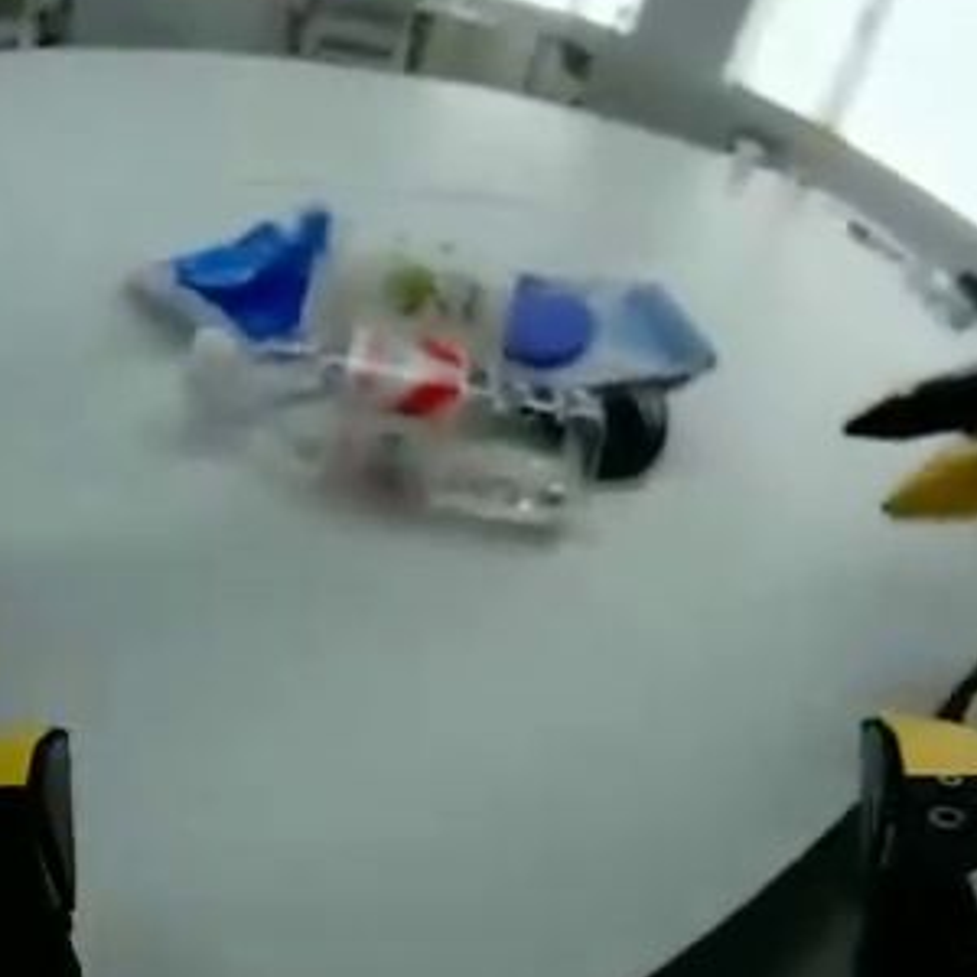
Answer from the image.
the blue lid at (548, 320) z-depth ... 38.2 cm
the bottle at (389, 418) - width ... 7.2 cm
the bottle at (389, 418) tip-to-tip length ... 18.2 cm
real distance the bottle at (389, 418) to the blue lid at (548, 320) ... 15.2 cm
